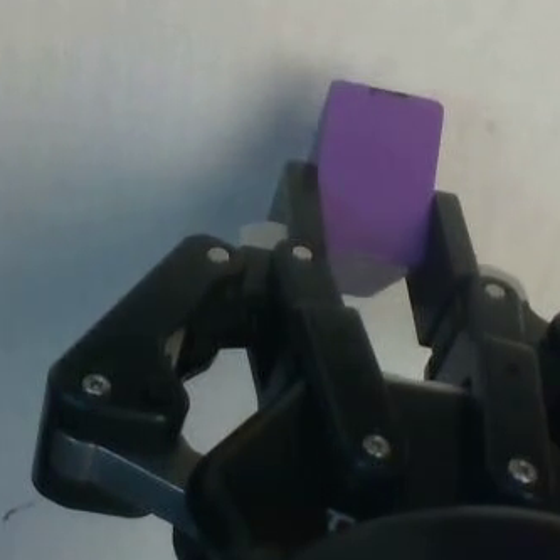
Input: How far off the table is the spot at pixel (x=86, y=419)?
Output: It's 15.0 cm up.
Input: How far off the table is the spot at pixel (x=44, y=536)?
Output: Its height is 0.0 cm.
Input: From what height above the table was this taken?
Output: It's 27.0 cm up.
